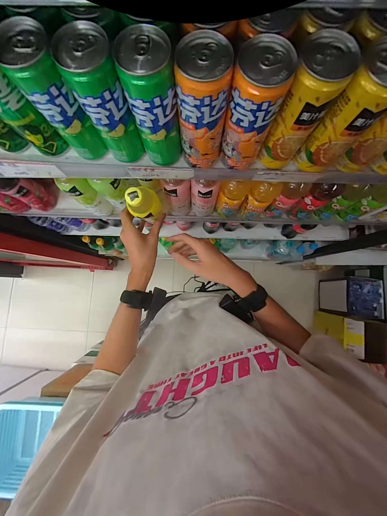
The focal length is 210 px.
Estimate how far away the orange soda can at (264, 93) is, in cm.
25.5
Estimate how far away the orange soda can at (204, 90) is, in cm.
25.7
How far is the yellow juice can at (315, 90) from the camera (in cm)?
26.1
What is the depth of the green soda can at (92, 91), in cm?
26.1
